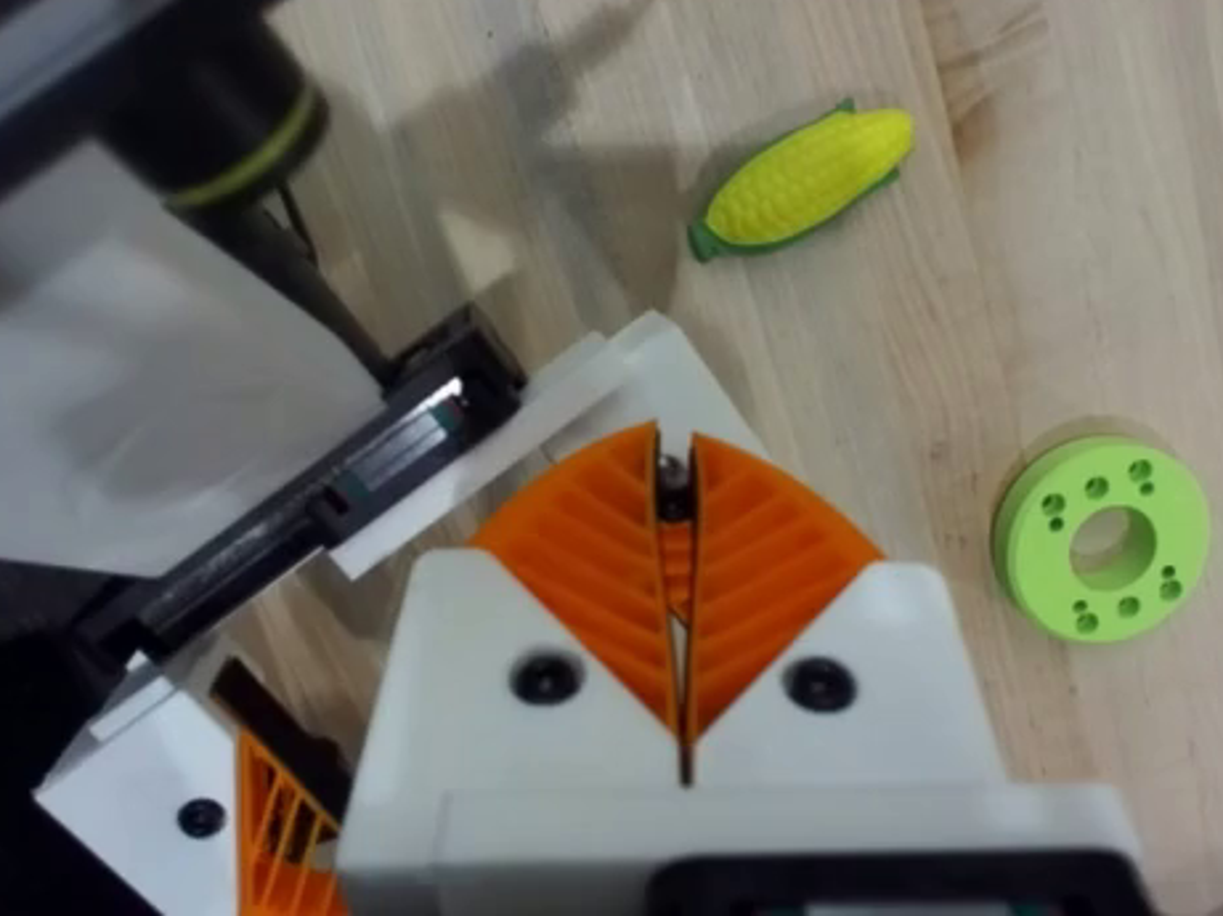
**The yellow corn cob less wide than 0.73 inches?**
No.

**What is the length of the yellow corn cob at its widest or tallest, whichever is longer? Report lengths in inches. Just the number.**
3.6

